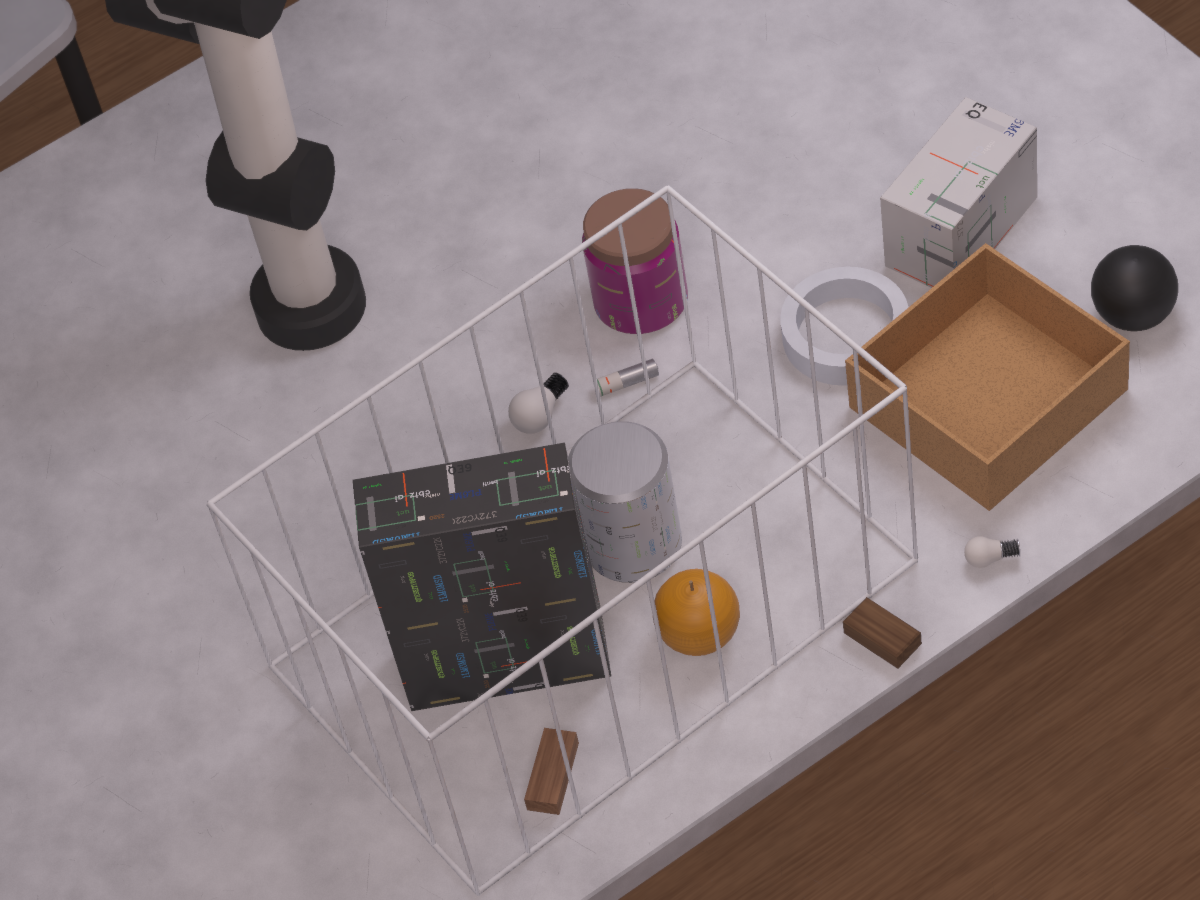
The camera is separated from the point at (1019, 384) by 234 cm.
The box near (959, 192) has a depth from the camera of 236 cm.
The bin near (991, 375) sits 235 cm from the camera.
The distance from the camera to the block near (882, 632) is 220 cm.
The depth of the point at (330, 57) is 265 cm.
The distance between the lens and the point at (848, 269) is 240 cm.
